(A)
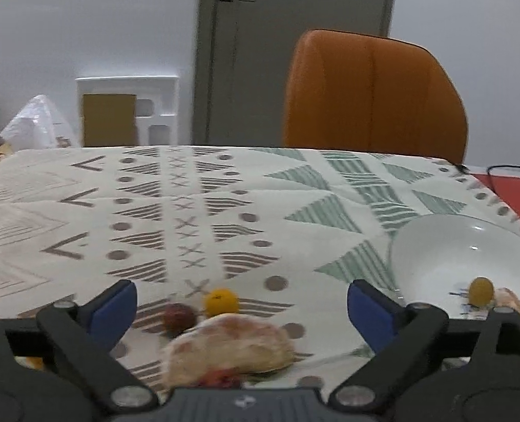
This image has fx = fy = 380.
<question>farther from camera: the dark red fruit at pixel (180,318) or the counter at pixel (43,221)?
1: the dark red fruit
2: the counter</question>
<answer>2</answer>
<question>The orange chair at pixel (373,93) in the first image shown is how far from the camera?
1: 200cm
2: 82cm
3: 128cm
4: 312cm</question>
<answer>2</answer>
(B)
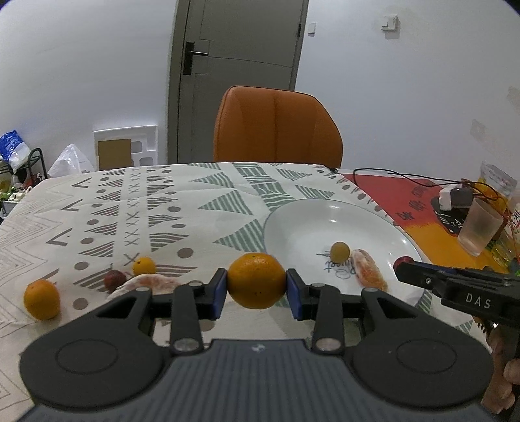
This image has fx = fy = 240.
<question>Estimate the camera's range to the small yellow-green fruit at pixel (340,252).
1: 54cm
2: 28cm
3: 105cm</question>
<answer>2</answer>
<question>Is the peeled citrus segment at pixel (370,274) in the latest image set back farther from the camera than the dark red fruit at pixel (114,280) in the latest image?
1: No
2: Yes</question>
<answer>2</answer>
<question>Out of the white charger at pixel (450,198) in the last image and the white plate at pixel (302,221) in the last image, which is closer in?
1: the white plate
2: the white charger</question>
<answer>1</answer>
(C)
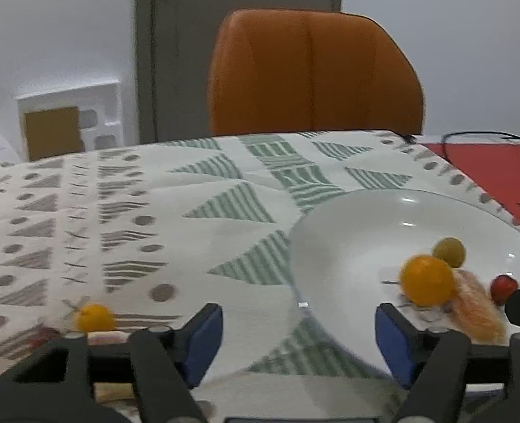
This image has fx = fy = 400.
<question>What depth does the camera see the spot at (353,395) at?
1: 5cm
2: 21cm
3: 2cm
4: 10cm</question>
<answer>2</answer>
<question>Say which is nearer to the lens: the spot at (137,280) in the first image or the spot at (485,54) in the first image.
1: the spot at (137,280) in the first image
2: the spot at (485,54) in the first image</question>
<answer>1</answer>
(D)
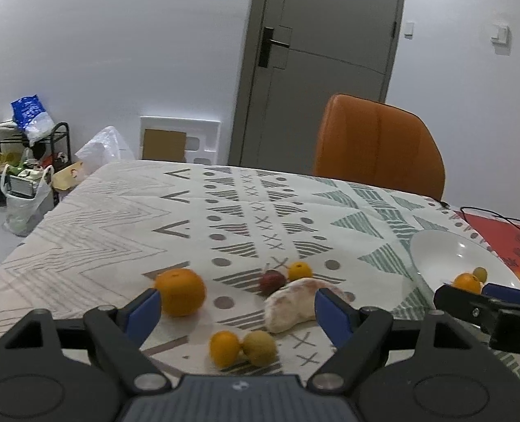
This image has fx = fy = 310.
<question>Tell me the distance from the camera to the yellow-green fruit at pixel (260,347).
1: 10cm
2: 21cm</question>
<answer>2</answer>
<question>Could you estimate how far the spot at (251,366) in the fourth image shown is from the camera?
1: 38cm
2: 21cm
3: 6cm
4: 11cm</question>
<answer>2</answer>
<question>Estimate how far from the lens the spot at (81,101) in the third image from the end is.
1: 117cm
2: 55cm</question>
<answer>1</answer>
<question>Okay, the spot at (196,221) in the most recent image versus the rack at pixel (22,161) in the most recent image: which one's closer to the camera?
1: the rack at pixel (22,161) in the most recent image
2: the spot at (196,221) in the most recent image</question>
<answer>2</answer>
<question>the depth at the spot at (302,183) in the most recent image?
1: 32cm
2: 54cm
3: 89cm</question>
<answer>2</answer>
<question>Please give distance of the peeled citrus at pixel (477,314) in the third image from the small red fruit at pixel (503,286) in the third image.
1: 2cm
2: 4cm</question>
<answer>2</answer>
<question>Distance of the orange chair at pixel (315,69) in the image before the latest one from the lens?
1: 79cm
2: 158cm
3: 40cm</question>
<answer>1</answer>
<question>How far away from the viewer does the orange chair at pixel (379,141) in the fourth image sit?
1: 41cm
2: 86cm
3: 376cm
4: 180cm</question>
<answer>2</answer>
